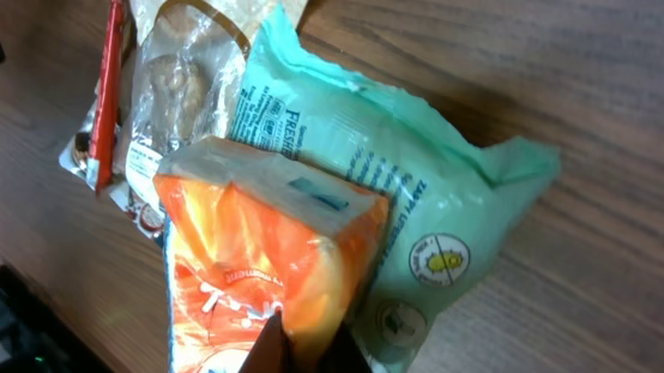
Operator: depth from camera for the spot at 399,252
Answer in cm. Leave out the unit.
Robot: 8.4
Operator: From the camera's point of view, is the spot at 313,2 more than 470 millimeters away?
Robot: nope
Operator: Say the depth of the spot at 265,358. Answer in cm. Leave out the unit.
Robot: 7.0
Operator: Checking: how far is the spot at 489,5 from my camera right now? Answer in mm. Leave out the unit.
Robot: 165
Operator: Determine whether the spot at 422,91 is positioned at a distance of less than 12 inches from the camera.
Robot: yep
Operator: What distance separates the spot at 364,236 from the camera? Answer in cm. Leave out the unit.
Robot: 7.9
